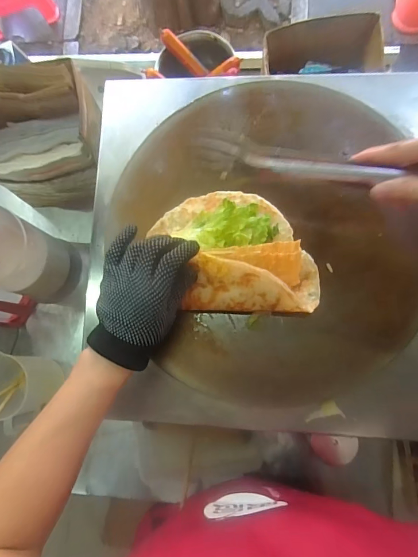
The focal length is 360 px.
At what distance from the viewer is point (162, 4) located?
6.319ft

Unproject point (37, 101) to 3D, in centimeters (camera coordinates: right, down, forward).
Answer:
(-23.4, -23.9, 51.1)

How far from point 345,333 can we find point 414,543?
0.197m

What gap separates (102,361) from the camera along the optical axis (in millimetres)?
339

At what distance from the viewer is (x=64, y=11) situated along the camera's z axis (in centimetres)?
215.6

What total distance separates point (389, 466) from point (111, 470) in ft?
1.553

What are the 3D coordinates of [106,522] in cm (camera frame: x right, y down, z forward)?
(-38.8, 93.0, 128.3)

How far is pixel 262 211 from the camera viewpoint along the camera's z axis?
42.4 centimetres

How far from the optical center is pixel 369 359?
384mm

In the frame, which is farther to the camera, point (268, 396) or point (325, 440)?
point (325, 440)

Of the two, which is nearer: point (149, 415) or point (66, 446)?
point (66, 446)

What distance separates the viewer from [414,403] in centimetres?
40.2

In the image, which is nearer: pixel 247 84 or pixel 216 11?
pixel 247 84

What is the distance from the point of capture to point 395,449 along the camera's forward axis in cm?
56.1

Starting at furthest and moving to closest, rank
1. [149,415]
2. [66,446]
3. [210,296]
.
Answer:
[149,415]
[210,296]
[66,446]

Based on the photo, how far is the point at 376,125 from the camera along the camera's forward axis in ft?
1.447

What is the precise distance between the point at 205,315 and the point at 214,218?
0.112 m

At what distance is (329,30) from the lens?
23.35 inches

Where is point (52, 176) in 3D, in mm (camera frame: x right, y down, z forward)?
(-243, -155, 572)

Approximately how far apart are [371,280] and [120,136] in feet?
1.248

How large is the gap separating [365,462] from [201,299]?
471 millimetres

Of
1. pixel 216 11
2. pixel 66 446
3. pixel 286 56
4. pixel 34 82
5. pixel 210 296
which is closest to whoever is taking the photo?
pixel 66 446

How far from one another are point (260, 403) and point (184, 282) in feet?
0.535
